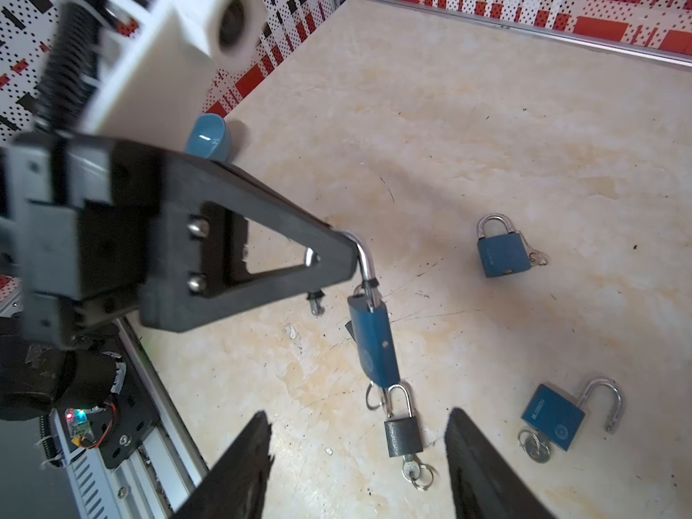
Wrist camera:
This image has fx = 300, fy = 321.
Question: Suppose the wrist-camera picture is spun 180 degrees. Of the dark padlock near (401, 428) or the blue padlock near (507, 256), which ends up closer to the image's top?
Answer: the dark padlock

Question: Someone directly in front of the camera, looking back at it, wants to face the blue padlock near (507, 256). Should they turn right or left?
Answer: left

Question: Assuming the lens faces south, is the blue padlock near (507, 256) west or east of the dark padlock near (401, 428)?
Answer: west

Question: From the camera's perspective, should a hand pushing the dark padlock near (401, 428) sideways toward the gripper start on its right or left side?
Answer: right

